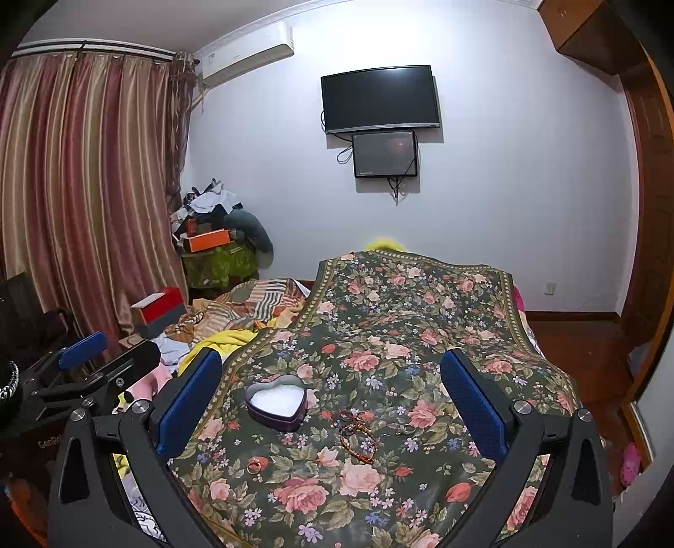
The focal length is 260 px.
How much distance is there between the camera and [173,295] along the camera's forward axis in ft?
3.897

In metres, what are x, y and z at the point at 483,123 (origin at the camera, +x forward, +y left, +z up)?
(1.180, -0.957, 0.958)

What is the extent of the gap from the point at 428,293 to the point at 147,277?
70.77 inches

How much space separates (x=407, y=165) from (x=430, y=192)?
0.736ft

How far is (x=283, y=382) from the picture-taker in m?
0.414

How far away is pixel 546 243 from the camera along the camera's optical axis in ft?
4.165

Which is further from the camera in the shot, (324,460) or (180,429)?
(324,460)

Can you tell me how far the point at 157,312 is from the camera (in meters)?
1.084

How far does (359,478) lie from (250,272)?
1.818m

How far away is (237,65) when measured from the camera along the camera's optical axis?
1434mm

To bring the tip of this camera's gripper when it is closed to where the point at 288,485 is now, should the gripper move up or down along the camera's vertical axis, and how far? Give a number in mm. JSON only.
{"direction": "down", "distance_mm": 217}

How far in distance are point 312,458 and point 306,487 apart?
1.97 inches

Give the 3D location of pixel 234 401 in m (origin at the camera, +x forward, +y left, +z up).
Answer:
(0.396, 0.163, -0.214)

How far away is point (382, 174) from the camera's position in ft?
4.794

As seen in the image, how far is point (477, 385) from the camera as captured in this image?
0.081 metres

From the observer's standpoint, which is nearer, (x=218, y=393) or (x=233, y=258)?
(x=218, y=393)

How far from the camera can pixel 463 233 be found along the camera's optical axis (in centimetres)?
147.7

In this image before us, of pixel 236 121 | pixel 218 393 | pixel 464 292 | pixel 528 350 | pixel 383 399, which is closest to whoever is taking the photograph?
pixel 383 399

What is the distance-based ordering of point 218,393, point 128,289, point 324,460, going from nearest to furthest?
1. point 324,460
2. point 218,393
3. point 128,289

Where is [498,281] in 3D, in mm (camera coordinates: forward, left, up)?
(814, -626, -11)

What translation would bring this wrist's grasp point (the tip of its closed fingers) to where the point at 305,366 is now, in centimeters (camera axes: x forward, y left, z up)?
(34.2, 4.4, -12.8)

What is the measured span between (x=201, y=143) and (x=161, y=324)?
5.435 feet

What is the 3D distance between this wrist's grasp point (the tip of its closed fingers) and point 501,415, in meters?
0.087

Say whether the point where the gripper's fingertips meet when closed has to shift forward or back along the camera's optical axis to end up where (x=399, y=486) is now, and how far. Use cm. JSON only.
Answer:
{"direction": "forward", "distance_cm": 9.9}

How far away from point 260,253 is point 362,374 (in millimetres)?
1756

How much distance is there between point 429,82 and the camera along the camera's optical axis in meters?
1.147

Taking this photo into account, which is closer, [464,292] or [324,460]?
[324,460]
